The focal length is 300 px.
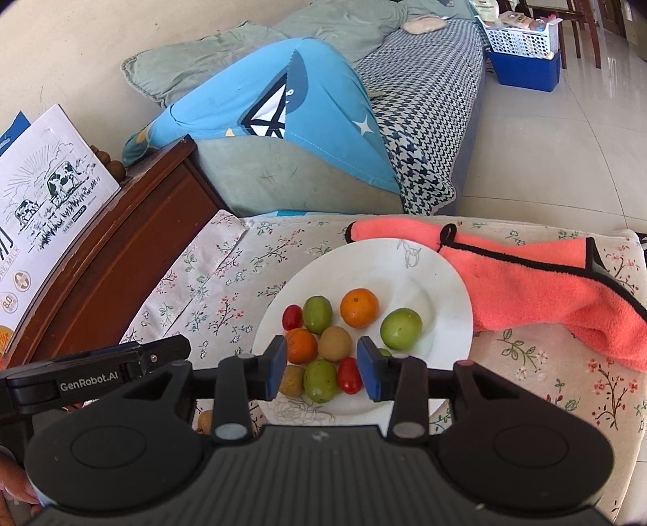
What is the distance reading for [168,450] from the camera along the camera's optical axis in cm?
4.6

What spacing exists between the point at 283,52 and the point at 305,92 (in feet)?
0.186

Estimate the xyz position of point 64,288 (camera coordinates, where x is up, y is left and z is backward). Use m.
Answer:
(-0.023, 0.354, -0.307)

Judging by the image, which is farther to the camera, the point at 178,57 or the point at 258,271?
the point at 178,57

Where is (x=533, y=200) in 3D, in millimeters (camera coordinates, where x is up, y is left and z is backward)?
(202, -600, -671)

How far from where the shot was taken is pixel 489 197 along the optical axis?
2.468 ft

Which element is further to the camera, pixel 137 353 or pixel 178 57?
pixel 178 57

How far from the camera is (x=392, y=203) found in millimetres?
396

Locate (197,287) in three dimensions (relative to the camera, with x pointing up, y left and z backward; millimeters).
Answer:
(-24, 189, -446)

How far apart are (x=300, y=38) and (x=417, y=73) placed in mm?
478

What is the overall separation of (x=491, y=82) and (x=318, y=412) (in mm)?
1844

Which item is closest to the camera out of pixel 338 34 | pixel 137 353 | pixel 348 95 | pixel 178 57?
pixel 137 353

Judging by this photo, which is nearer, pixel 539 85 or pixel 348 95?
pixel 348 95

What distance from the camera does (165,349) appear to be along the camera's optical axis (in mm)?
193

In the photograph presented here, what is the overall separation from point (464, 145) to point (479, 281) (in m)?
0.674

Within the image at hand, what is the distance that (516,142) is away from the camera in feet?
2.806

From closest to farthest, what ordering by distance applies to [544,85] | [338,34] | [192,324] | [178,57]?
[192,324], [178,57], [338,34], [544,85]

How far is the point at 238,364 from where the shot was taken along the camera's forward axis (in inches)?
3.43

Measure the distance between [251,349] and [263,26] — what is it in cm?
109.8

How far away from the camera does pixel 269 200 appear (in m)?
0.485

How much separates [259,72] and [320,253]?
0.787 feet

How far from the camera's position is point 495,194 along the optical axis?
75.1 centimetres

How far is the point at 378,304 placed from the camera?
25.7 cm
